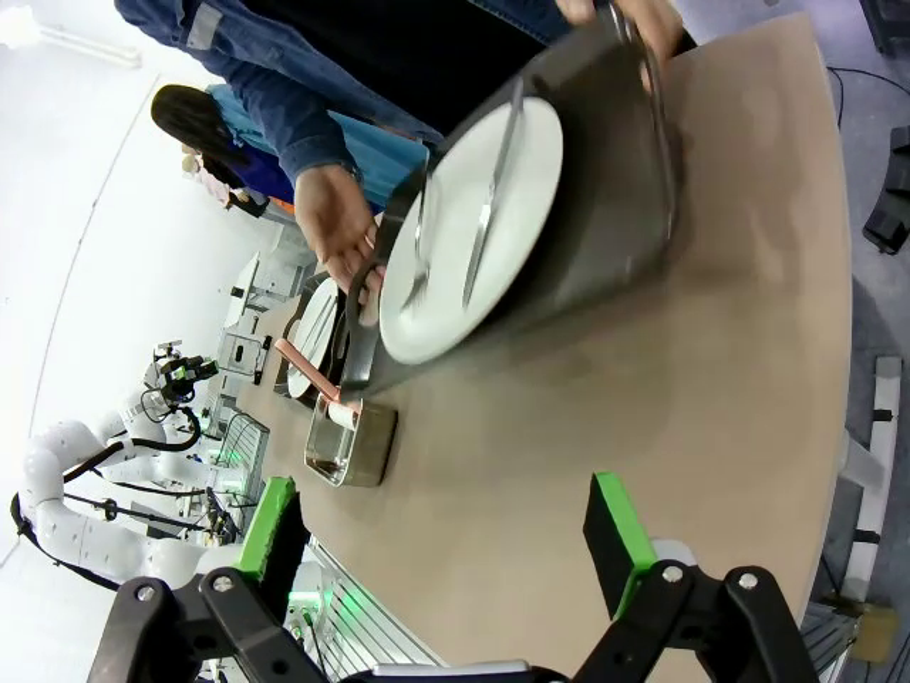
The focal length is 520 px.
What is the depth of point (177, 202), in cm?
457.5
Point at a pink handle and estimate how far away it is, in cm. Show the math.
Location: (282, 345)
Opposite edges: (277, 340), (338, 399)
Apparent span = √((338 - 277)² + (399 - 340)²) = 85 px
Actual span ≈ 11.4 cm
Distance from the camera = focal length · actual span / apparent span = 520 · 11.4 / 85 = 69.7 cm
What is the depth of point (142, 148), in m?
4.320
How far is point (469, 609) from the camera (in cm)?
43.2
